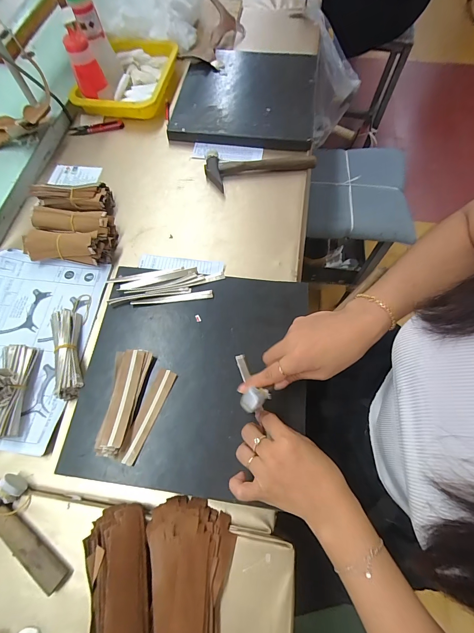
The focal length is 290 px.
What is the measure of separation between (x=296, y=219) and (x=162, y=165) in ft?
0.939

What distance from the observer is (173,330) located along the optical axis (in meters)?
0.433

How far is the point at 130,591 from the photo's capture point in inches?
11.81

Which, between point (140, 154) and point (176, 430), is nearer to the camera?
point (176, 430)

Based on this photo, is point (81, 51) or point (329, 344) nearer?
point (329, 344)

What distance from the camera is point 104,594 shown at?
0.949ft

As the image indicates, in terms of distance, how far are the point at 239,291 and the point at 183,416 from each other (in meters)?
0.195

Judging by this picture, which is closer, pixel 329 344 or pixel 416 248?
pixel 329 344

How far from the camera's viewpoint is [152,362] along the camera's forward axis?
412 millimetres

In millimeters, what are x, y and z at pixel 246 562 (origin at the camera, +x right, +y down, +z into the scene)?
(11, 279, 333)

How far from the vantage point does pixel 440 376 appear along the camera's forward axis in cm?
21.5

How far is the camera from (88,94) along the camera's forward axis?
61.7 cm

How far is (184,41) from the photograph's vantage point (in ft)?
2.376

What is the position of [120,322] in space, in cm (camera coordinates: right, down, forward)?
(-17.1, 1.0, 43.3)

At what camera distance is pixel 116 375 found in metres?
0.390

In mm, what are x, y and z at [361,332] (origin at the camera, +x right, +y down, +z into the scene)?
(132, 17, 311)

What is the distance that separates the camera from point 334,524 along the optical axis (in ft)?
0.915

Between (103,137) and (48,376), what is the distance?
0.514 metres

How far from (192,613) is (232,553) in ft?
0.207

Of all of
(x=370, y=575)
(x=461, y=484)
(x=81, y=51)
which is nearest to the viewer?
(x=461, y=484)

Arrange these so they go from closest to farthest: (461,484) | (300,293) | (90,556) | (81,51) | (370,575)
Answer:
(461,484) → (370,575) → (90,556) → (300,293) → (81,51)

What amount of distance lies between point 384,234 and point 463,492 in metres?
0.722

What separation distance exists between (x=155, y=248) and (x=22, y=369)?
10.55 inches
